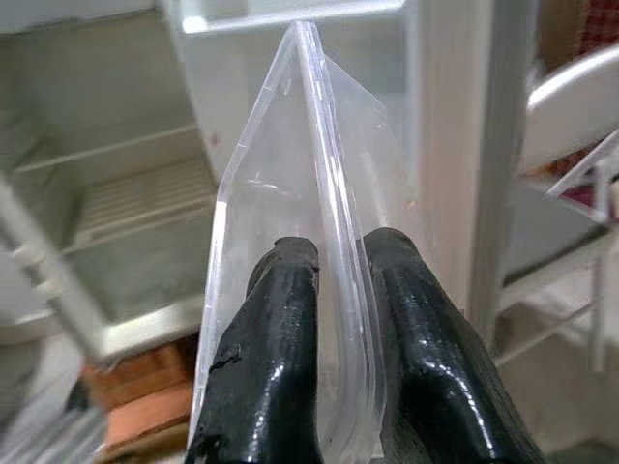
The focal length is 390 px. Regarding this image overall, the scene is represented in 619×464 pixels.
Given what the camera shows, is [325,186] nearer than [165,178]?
Yes

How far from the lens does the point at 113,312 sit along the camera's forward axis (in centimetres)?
89.7

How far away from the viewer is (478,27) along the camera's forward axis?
0.961ft

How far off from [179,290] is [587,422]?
94.1 centimetres

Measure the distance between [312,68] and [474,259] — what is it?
1.135 feet

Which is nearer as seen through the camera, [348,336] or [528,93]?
[348,336]

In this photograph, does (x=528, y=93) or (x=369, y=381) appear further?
(x=528, y=93)

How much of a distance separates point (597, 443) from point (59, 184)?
1.28 m

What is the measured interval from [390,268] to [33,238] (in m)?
0.82

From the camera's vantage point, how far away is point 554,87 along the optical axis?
386 mm

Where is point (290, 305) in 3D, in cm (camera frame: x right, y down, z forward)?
(-0.3, 1.3, 6.5)

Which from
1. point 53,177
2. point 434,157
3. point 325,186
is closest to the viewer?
point 325,186

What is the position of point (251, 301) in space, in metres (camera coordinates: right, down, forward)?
(-0.010, 0.013, 0.069)

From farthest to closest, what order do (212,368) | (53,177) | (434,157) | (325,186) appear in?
(53,177), (434,157), (325,186), (212,368)

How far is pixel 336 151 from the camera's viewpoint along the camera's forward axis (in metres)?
0.10

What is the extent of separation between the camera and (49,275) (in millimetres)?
732

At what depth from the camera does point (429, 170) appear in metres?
0.33

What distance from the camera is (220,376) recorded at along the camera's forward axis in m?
0.06

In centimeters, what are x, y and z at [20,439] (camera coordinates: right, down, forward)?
(-72.0, 52.6, 97.8)

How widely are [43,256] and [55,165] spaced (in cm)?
26.8

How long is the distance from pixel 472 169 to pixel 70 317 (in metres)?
0.78

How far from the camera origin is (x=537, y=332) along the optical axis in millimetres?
988

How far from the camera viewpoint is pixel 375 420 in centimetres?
7.5
